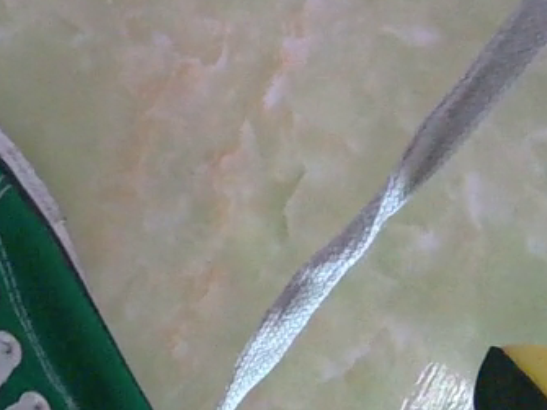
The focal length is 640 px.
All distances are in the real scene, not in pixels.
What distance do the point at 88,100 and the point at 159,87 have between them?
26mm

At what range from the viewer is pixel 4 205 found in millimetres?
173

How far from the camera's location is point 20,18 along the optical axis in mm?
222

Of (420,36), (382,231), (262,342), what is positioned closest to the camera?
(262,342)

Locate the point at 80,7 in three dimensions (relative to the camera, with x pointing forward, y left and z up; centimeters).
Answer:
(23.0, 7.2, 7.4)

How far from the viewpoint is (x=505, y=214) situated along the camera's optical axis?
0.866 feet

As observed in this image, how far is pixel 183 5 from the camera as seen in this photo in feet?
0.80

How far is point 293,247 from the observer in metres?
0.23

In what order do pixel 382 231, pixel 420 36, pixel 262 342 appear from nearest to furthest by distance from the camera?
1. pixel 262 342
2. pixel 382 231
3. pixel 420 36

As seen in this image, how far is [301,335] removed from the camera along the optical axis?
0.741 feet

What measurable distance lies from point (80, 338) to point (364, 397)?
0.337ft

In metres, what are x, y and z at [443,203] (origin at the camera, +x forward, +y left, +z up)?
(0.257, -0.065, 0.001)

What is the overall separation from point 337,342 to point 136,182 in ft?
0.29

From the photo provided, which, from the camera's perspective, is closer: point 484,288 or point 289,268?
point 289,268

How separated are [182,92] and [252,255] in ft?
0.21

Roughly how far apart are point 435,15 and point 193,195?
138 mm

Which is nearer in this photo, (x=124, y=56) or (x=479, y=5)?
(x=124, y=56)

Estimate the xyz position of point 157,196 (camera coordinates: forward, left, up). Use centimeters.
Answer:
(22.2, 4.1, 0.3)

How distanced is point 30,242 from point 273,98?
11.1 centimetres

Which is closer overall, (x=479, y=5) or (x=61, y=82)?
(x=61, y=82)

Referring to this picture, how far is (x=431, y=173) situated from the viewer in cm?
25.5

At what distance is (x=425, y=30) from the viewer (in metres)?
0.28

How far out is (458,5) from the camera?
28.6 cm
